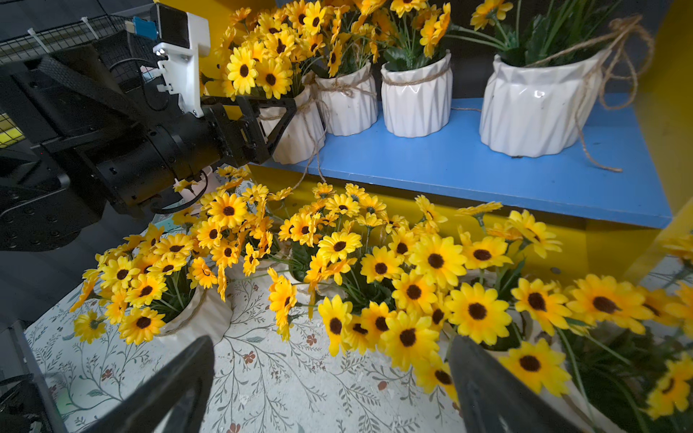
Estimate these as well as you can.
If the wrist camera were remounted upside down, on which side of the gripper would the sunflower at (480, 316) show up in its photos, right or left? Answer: left
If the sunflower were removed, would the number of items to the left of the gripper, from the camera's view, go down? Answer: no
